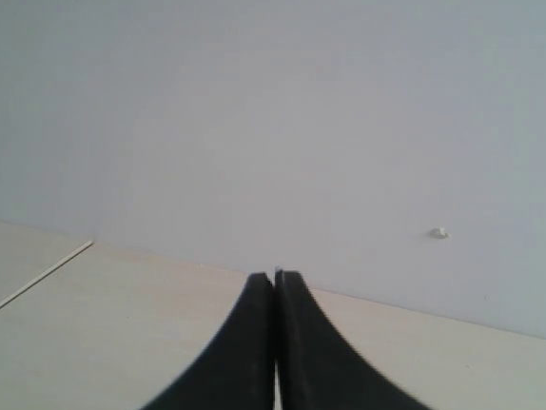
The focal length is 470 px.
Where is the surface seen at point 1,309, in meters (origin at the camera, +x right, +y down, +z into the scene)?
(-0.326, 0.125, 0.571)

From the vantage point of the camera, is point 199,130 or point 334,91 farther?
point 199,130

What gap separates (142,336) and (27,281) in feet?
0.664

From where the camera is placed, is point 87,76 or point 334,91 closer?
point 334,91

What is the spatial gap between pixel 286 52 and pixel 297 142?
4.85 inches

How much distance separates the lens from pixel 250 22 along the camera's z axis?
0.612 metres

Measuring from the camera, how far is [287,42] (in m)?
0.613

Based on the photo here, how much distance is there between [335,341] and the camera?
85mm

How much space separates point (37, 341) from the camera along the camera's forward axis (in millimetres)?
524

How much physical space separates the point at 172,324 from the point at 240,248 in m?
0.185

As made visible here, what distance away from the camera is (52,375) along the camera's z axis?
0.477 metres

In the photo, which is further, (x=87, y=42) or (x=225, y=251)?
(x=225, y=251)

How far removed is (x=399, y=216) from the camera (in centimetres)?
67.5

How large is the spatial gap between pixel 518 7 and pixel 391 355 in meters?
0.448

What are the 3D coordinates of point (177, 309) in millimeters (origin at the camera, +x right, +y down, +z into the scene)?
(-126, 138, 626)

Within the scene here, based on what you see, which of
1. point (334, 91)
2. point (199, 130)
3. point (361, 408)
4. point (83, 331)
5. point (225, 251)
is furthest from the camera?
point (225, 251)

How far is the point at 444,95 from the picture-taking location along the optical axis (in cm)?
60.3

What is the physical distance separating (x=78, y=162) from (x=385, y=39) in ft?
1.627

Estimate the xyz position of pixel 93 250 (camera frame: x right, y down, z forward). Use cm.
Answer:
(-28.9, 7.3, 76.1)

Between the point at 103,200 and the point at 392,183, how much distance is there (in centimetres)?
45.3

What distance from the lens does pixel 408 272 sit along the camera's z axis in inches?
27.70

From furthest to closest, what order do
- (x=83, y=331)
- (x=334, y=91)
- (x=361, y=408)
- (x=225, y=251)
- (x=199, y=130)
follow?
(x=225, y=251)
(x=199, y=130)
(x=334, y=91)
(x=83, y=331)
(x=361, y=408)

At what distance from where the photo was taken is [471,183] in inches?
25.15
